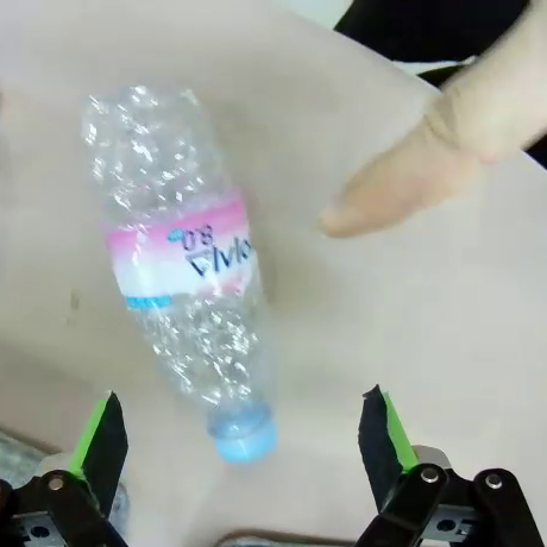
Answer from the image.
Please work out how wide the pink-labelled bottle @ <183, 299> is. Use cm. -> 5.5 cm
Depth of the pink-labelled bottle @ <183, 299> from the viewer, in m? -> 0.161 m
